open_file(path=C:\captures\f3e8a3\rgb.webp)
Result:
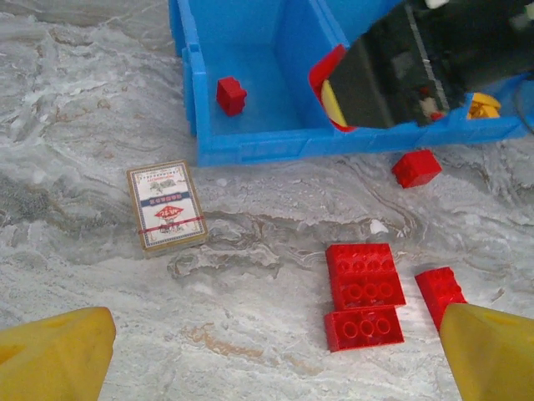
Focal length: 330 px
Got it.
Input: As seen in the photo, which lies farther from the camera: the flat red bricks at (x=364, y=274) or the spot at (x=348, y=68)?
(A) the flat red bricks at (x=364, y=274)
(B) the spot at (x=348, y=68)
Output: (A) the flat red bricks at (x=364, y=274)
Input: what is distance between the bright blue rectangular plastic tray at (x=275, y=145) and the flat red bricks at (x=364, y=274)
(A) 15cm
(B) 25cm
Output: (A) 15cm
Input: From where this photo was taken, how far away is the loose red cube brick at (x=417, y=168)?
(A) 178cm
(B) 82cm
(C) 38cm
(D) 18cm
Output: (C) 38cm
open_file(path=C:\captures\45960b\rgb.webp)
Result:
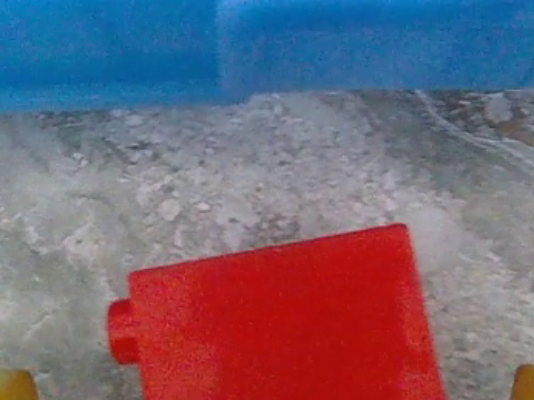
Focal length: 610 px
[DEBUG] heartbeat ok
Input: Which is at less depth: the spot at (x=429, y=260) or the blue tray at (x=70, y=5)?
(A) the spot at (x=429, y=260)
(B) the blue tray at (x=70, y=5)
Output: (B) the blue tray at (x=70, y=5)
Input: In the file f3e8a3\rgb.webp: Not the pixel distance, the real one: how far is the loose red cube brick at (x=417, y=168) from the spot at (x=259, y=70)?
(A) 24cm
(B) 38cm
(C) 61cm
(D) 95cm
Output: (A) 24cm
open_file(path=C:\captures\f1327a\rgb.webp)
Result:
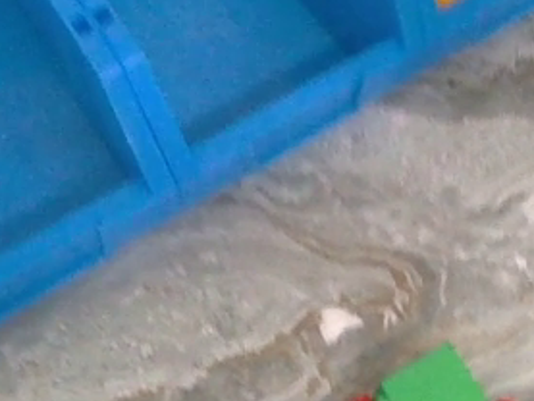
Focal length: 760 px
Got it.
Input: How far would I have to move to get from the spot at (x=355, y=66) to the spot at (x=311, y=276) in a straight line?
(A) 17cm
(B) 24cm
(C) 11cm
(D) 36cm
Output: (C) 11cm
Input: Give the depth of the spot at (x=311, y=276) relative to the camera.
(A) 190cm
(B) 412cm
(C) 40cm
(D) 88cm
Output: (C) 40cm
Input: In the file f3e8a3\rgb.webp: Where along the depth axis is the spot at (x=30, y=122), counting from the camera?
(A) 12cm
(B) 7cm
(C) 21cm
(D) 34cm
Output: (D) 34cm
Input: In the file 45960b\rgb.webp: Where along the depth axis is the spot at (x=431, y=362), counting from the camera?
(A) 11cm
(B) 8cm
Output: (B) 8cm
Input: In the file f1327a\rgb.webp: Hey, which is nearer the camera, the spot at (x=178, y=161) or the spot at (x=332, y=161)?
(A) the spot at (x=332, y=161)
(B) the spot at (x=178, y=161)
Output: (B) the spot at (x=178, y=161)
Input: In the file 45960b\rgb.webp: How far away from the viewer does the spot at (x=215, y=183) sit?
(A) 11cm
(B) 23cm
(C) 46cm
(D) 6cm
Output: (A) 11cm
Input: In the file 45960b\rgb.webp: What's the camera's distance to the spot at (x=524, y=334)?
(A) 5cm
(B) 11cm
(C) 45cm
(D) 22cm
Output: (B) 11cm
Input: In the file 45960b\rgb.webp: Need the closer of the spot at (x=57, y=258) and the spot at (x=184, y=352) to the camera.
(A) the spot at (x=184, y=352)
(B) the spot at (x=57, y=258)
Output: (A) the spot at (x=184, y=352)
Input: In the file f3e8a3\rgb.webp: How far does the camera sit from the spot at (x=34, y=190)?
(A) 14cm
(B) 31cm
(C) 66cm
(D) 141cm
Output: (B) 31cm
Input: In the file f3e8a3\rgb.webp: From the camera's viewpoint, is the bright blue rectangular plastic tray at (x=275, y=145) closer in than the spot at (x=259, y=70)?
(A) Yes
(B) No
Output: (A) Yes
